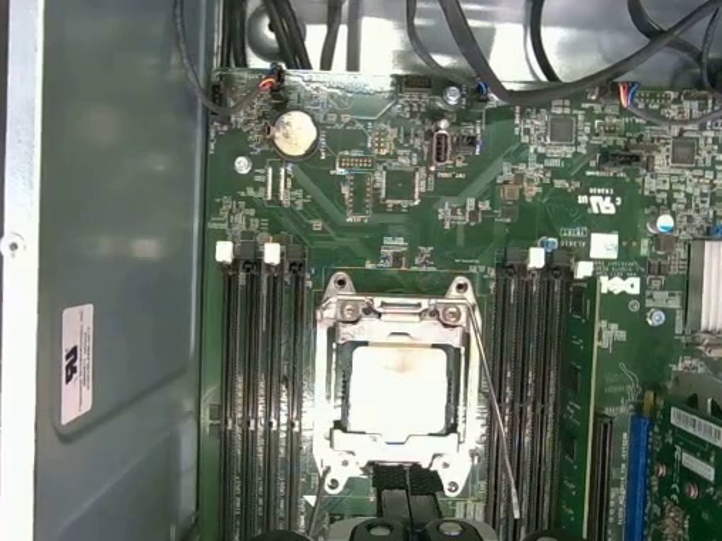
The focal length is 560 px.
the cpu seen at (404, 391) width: 48 millimeters
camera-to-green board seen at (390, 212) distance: 264 millimeters
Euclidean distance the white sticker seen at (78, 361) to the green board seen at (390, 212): 152 millimeters
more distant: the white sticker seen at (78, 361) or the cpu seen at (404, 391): the cpu
